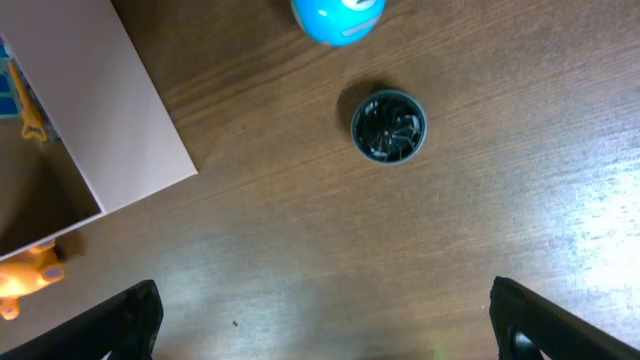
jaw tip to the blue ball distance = 16.2 cm
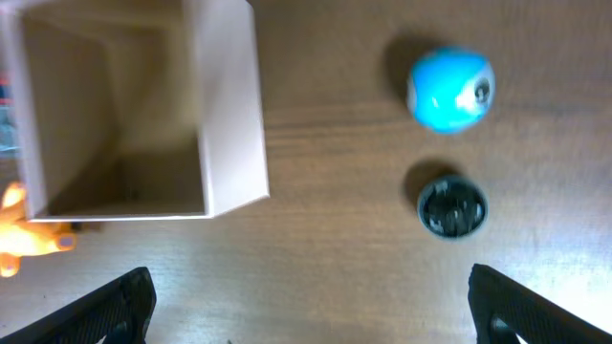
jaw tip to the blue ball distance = 17.9 cm
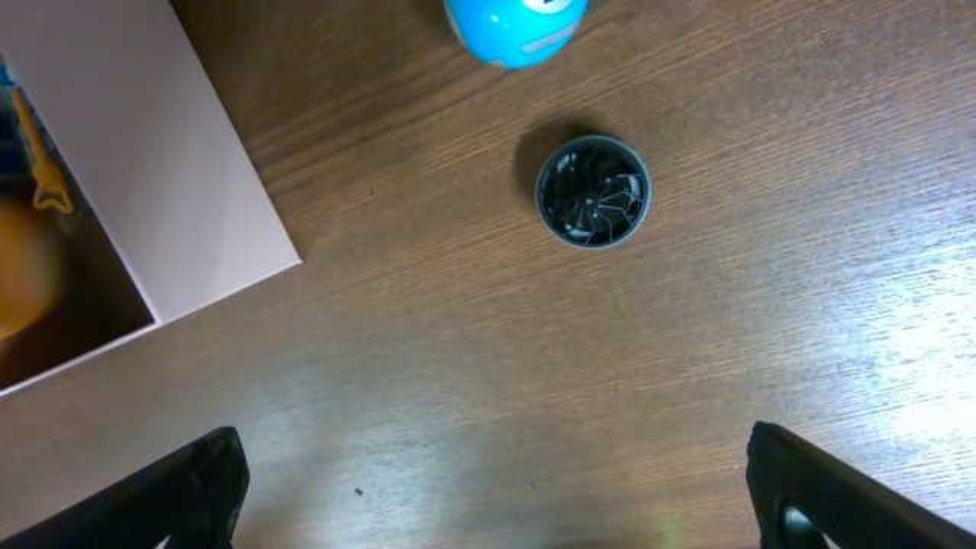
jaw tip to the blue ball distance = 16.3 cm
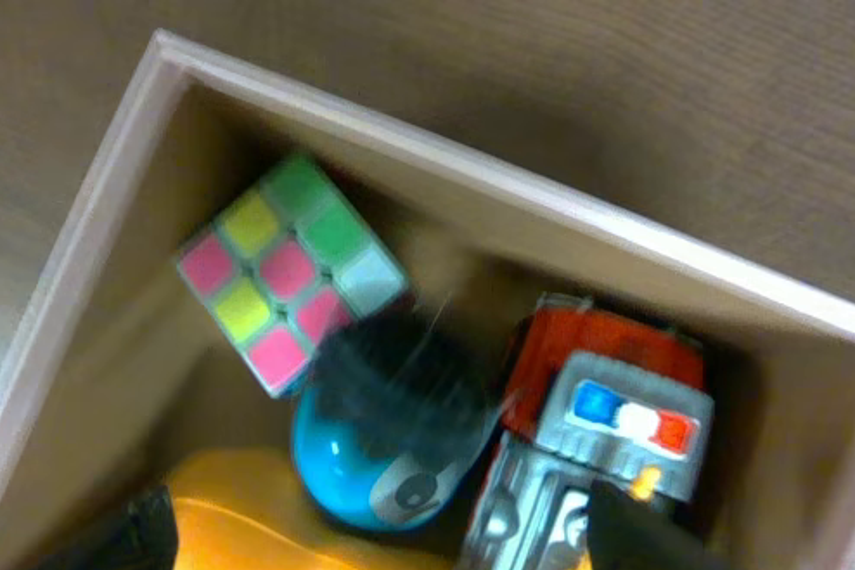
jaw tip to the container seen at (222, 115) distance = 13.6 cm
